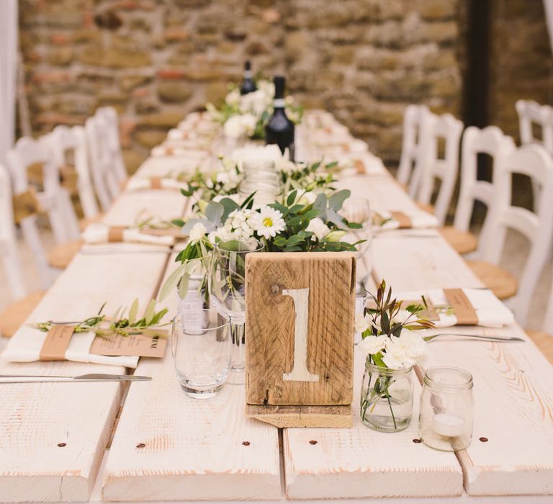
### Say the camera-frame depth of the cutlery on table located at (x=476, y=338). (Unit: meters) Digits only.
1.66

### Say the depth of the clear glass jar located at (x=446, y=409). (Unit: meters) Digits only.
1.37

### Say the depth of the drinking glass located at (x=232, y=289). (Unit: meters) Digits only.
1.53

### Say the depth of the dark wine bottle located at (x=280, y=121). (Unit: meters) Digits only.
2.66

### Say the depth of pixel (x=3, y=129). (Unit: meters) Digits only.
3.62

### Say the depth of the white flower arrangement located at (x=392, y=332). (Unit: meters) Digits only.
1.40

